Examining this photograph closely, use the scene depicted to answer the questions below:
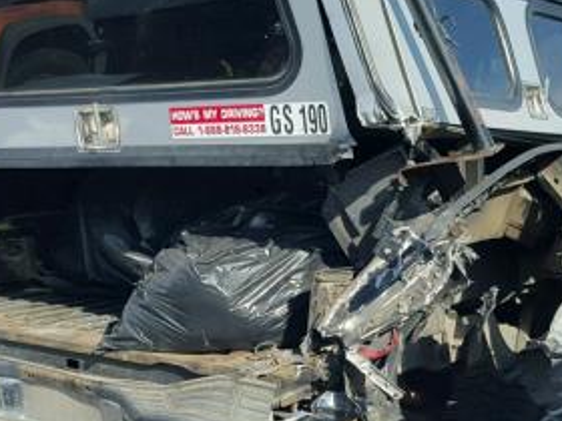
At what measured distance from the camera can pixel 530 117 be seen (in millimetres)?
4603

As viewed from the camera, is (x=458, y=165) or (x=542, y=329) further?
(x=542, y=329)

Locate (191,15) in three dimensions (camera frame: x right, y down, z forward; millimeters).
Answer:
(-284, -619, 4123)

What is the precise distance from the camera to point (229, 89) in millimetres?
3938

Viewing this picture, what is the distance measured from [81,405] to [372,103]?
4.13 ft

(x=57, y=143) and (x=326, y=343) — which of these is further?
(x=57, y=143)

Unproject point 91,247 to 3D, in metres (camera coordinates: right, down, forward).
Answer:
(-0.75, 0.15, 5.08)

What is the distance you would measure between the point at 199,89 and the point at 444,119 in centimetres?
76

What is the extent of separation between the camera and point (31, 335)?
4.30m

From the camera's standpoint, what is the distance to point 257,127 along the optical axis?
3.87 m

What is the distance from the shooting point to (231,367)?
378cm

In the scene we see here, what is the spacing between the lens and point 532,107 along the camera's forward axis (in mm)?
4640

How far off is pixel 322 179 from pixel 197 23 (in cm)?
79

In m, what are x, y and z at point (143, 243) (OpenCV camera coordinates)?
(-0.52, 0.13, 4.88)

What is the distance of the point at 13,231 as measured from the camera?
17.1 feet

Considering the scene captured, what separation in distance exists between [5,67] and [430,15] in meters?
1.70

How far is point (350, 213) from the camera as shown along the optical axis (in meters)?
3.88

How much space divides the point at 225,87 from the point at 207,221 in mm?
663

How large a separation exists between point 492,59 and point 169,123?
3.87 ft

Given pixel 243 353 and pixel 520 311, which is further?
pixel 520 311

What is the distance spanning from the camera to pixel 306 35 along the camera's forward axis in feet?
12.4
